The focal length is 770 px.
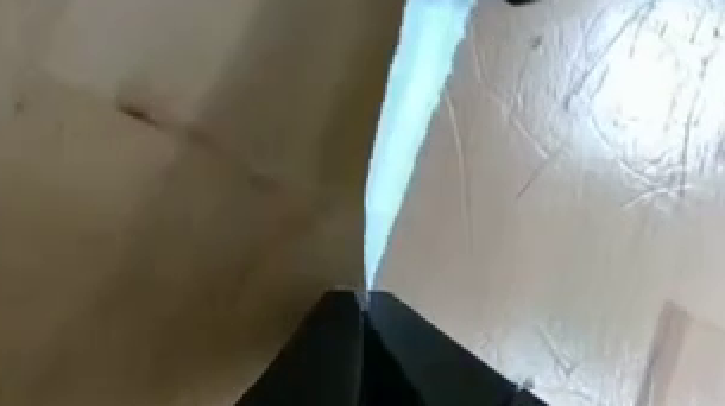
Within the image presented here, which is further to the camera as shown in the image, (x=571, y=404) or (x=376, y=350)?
(x=571, y=404)

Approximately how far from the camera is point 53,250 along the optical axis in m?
0.085

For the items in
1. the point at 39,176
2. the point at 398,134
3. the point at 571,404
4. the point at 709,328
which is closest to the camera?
the point at 39,176

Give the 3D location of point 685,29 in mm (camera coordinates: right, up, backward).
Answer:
(64, 35, -160)

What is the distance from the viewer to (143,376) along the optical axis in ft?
0.307

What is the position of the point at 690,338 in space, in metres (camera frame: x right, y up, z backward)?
(0.069, -0.029, -0.169)

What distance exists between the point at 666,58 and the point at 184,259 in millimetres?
108

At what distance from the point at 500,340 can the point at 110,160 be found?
7.4cm

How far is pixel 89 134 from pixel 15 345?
0.025 metres

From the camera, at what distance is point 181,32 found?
0.305 feet

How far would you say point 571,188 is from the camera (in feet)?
0.464

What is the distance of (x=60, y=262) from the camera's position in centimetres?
8.6

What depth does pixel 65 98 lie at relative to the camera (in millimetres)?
85

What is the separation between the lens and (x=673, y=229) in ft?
0.532

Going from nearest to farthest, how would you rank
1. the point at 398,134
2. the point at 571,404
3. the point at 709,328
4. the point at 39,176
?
the point at 39,176 < the point at 398,134 < the point at 571,404 < the point at 709,328

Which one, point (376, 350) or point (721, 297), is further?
point (721, 297)

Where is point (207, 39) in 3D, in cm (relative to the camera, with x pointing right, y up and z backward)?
(-1.9, 2.0, -9.5)

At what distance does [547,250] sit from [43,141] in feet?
0.290

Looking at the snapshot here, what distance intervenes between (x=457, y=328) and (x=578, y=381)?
3.5cm

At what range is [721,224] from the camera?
174 mm

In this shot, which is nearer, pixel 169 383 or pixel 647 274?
pixel 169 383

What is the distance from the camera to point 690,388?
0.171 meters

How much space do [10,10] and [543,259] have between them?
95mm
